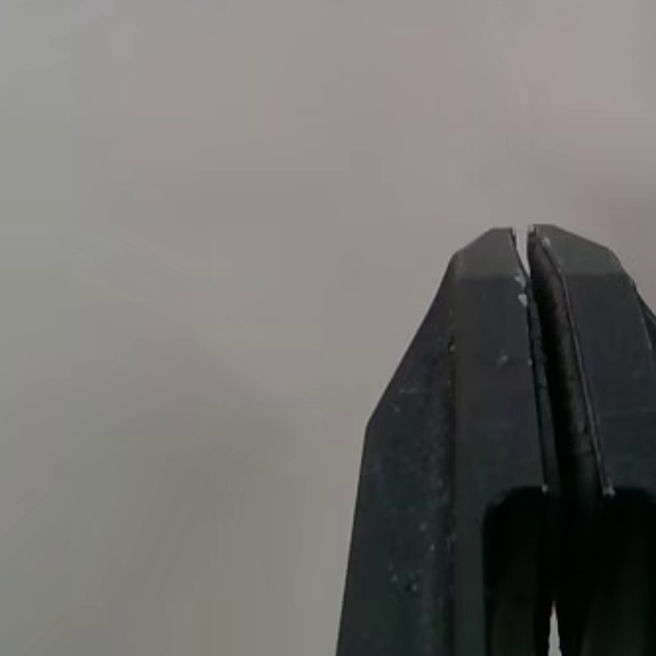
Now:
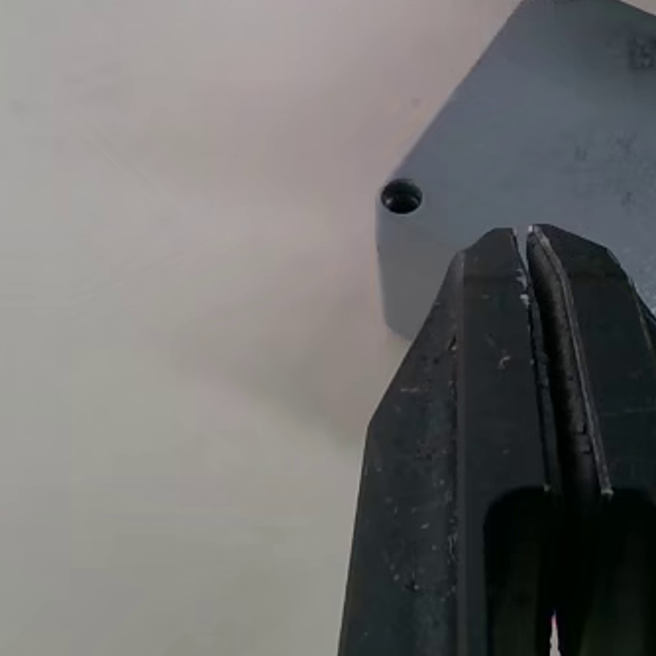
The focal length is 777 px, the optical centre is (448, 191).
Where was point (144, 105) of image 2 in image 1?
[486, 37]
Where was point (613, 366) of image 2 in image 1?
on the gripper
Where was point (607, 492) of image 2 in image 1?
on the gripper
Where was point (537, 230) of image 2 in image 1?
on the gripper
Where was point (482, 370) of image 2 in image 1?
on the gripper
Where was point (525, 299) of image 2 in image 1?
on the gripper
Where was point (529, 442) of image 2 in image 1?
on the gripper
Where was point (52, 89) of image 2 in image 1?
out of view
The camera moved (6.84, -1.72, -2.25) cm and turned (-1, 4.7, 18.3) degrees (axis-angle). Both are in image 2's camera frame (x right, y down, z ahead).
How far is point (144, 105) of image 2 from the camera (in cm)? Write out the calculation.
Same point in image 1: (486, 37)
Lens distortion: small
With the camera's turn undone = (486, 37) rotated by (1, -4.7, -18.3) degrees = (371, 29)
Disparity in x = 371 - 144 = 227 px
Pixels from centre = 371 - 448 = -77 px
Depth = (focal length * move right - pixels from centre * move ahead) / disparity = (777 * 6.84 - (-77) * (-2.25)) / 227 = (5314.68 - 173.25) / 227 = 5141.43 / 227 = 22.6 cm
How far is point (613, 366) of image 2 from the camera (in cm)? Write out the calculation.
Same point in image 1: it moves with the camera, so can't triangulate
Depth by eye ~ 6.6 cm
